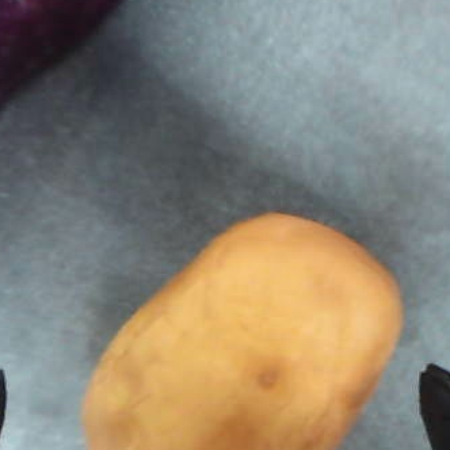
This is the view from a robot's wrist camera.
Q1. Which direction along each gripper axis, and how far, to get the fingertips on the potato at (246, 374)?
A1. right 0.007 m, up 0.003 m, forward 0.000 m

